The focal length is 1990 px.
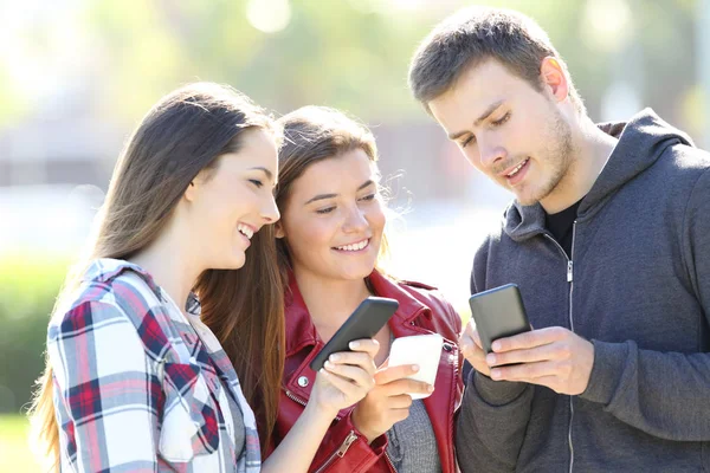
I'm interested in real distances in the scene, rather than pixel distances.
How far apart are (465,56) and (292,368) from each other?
4.36ft

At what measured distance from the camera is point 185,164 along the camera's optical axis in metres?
5.85

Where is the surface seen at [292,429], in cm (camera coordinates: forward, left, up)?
(615, 19, -60)

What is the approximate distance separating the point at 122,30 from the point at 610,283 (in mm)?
47934

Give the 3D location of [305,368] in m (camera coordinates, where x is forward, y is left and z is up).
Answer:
(7.05, 0.17, -0.47)

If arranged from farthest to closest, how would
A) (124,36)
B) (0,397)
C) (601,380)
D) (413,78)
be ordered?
(124,36) → (0,397) → (413,78) → (601,380)

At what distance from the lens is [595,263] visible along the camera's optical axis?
6199 mm

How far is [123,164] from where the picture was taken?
600cm

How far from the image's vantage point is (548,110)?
6473 mm

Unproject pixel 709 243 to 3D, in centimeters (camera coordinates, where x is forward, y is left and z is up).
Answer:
(564, -101, -2)

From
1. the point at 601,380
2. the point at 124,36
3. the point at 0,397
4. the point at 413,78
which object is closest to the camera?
the point at 601,380

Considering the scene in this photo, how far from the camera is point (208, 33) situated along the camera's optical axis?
53.8 metres

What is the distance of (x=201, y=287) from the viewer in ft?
22.5

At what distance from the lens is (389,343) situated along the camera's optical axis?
7574 millimetres

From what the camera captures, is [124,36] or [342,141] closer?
[342,141]

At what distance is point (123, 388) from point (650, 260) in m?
1.73

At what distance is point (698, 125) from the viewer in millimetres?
59531

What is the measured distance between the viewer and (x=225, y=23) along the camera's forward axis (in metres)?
53.3

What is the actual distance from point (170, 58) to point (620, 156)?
48524mm

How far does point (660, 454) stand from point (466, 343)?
0.67 metres

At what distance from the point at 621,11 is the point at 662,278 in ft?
165

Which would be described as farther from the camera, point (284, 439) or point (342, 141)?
point (342, 141)

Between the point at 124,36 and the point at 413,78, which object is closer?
the point at 413,78
